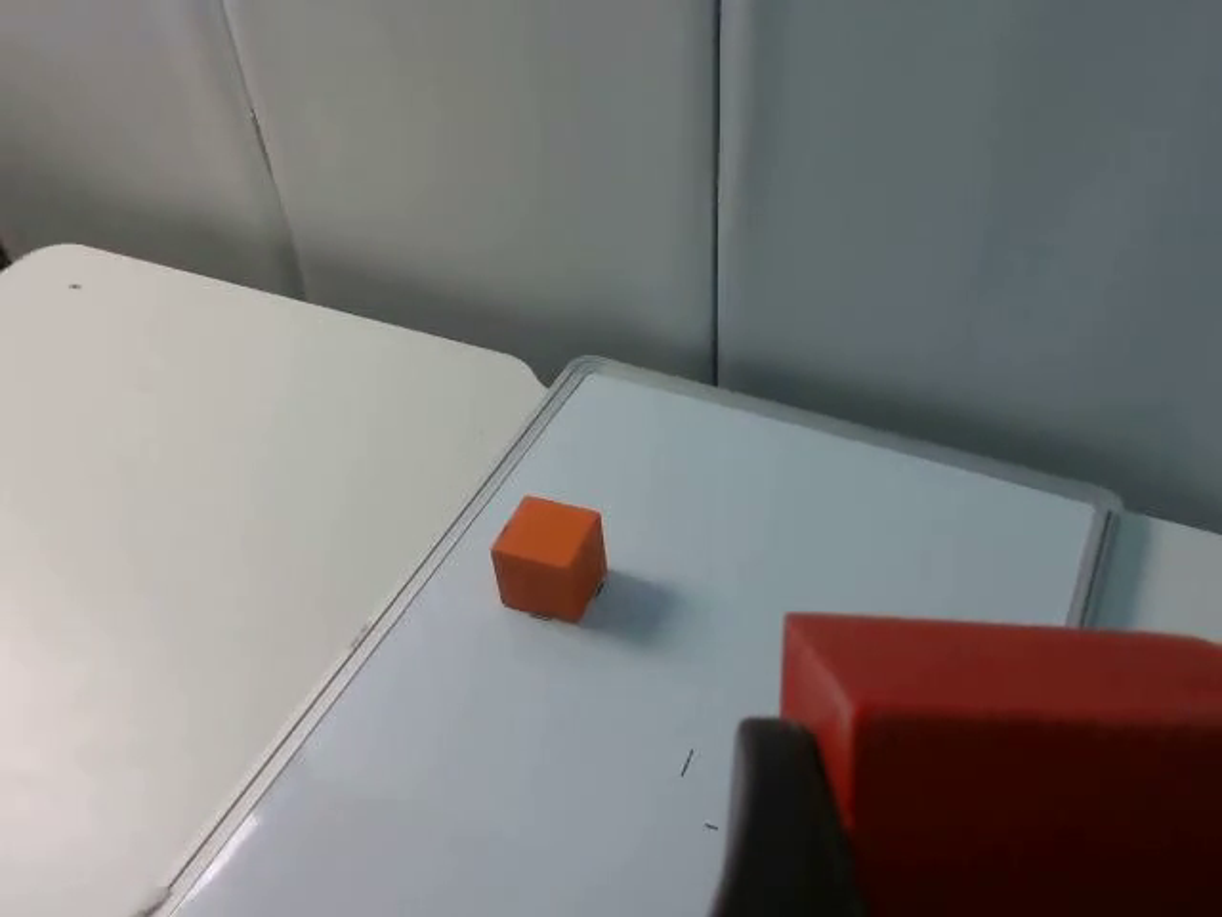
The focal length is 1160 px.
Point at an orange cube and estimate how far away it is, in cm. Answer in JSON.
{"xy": [548, 554], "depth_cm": 66.7}
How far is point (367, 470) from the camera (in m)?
0.822
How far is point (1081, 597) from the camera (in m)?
0.696
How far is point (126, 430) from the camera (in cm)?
86.7
